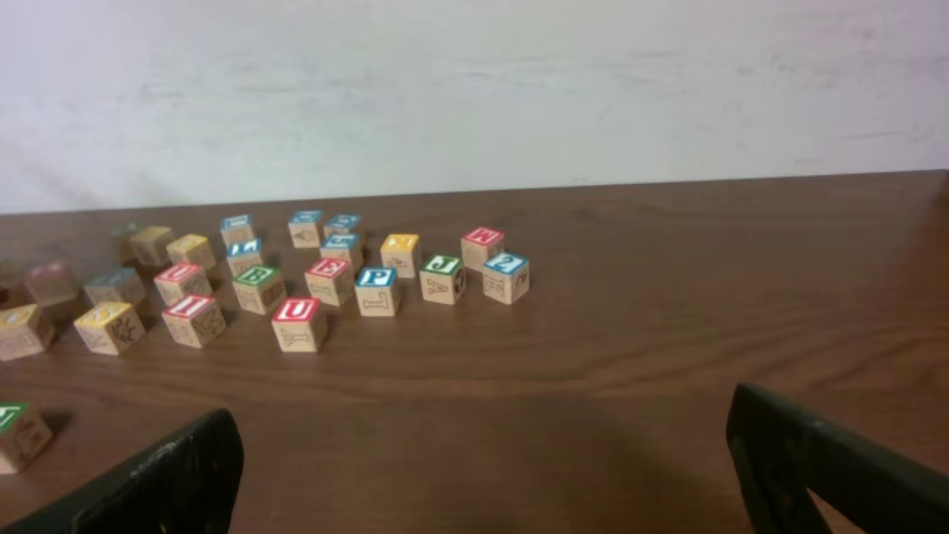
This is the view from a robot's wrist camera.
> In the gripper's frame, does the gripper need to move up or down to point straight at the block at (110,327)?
down
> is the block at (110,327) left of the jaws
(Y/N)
Y
